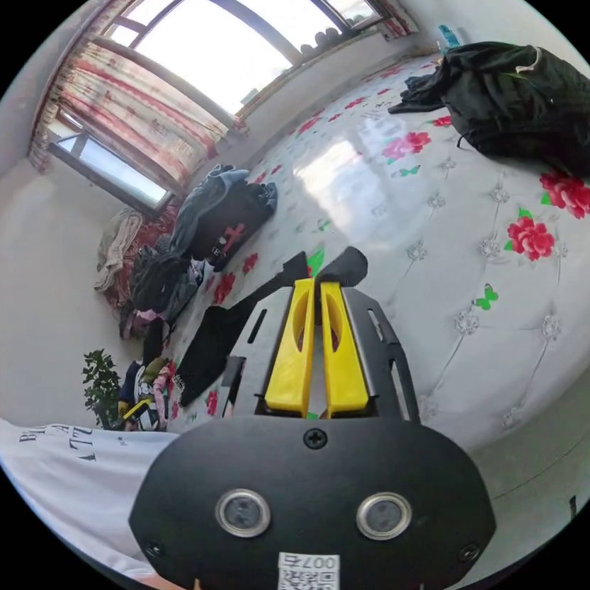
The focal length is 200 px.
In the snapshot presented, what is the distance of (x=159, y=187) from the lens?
5.855ft

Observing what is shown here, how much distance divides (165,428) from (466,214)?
1348 millimetres

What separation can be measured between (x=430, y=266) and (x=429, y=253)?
2.7cm

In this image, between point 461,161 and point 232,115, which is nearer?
point 461,161

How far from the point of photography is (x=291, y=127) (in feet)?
4.876

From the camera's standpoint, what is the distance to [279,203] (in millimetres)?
837

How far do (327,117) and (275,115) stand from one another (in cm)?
68.6

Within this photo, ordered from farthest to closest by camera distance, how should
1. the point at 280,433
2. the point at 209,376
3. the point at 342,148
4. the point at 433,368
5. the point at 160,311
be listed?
the point at 160,311 → the point at 342,148 → the point at 209,376 → the point at 433,368 → the point at 280,433

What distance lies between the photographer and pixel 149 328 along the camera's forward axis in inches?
53.36

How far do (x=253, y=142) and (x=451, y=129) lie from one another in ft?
6.017

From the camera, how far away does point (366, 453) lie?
0.041m

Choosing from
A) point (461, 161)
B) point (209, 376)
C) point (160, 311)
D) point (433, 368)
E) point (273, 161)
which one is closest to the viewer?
point (433, 368)

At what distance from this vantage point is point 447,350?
229mm

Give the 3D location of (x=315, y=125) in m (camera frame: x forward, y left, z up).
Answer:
(1.131, -0.136, 1.245)

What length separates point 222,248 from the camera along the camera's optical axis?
2.855 feet

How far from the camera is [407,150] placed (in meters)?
0.440

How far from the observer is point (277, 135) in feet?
5.066

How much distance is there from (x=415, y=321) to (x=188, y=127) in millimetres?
2290

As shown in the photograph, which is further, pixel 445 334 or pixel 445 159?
pixel 445 159

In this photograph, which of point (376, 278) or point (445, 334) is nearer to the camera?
point (445, 334)

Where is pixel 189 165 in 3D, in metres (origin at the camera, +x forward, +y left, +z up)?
(1.660, 1.139, 1.342)

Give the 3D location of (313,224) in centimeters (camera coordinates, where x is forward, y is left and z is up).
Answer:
(58.7, -5.6, 21.8)

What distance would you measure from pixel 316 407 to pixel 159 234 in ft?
6.709
